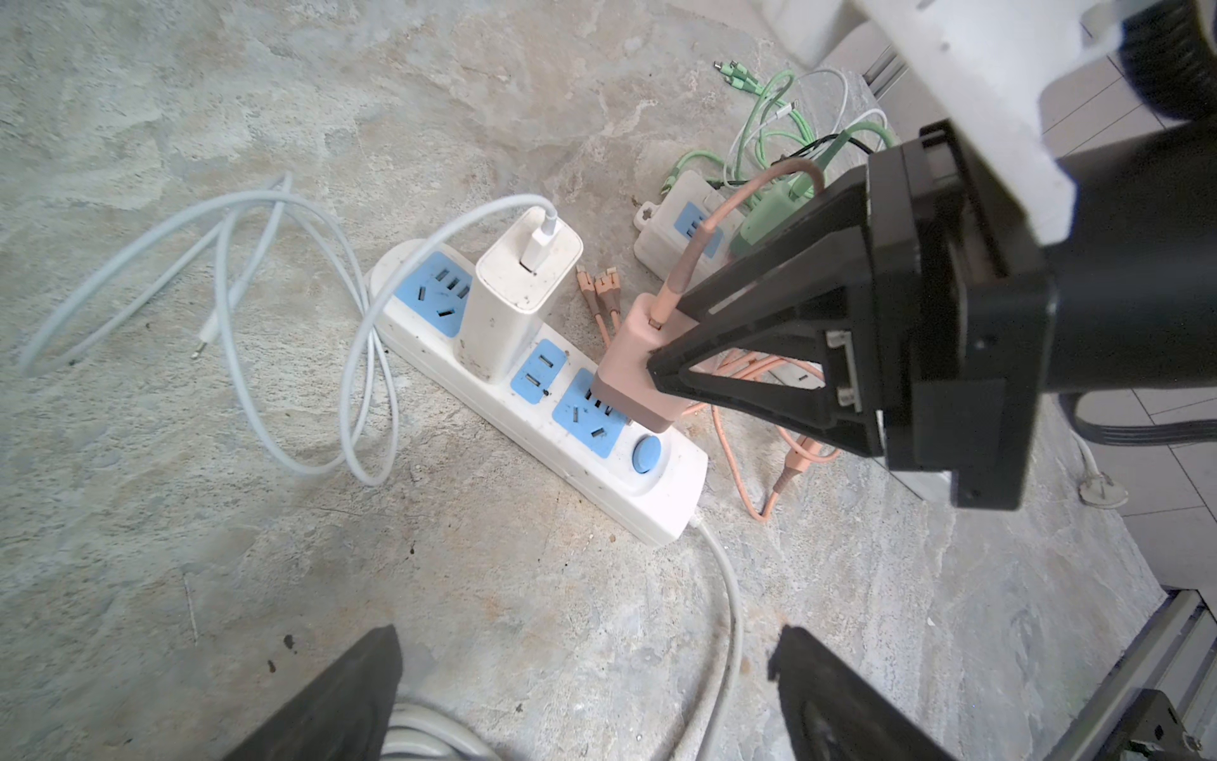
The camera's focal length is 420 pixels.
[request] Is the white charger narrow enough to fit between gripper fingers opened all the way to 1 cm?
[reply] No
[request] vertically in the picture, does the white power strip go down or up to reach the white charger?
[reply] Up
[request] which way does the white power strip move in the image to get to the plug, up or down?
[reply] Up
